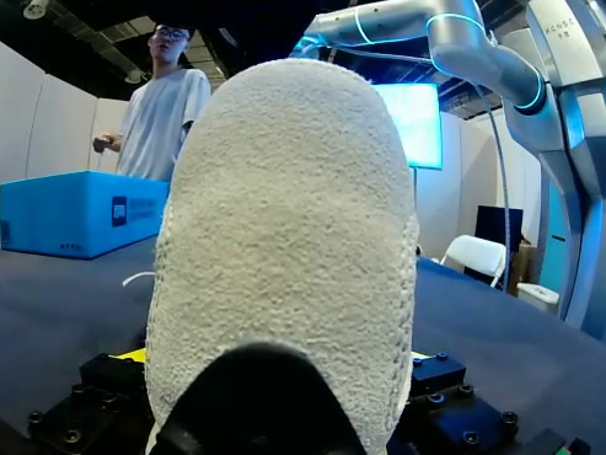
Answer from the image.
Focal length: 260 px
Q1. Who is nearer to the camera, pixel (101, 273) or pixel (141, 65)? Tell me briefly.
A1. Pixel (101, 273) is closer to the camera.

